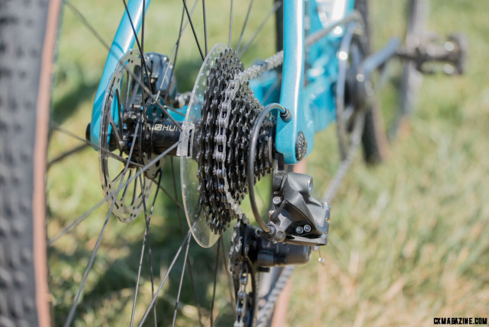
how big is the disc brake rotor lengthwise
15 centimetres
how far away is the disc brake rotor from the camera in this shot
59 centimetres
